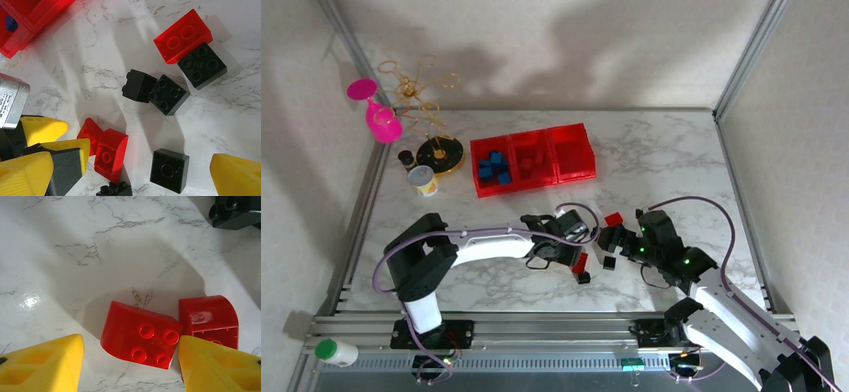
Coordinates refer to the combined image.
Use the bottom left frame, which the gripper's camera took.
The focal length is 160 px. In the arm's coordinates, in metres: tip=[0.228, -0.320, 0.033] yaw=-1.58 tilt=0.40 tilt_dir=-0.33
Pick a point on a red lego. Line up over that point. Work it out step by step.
Red lego: pixel (140, 335)
Where the gripper would land: (131, 341)
Offset right in the image ≈ 0.006 m
Offset up in the image ≈ 0.004 m
Image right, in the arm's axes = (cos(yaw), sin(yaw)) = (cos(-1.58), sin(-1.58)) = (-0.009, -1.000)
Image up, in the arm's axes = (-sin(yaw), cos(yaw)) = (1.000, -0.009)
Move = offset right * image right + offset up * image up = 0.006 * (-0.009, -1.000) + 0.004 * (1.000, -0.009) = (0.004, -0.006) m
Goal = tip + move = (0.228, -0.320) + (0.004, -0.006) = (0.232, -0.326) m
Distance to move = sqrt(0.004^2 + (-0.006)^2) = 0.007 m
Already lined up (within 0.02 m)? 0.007 < 0.02, so yes
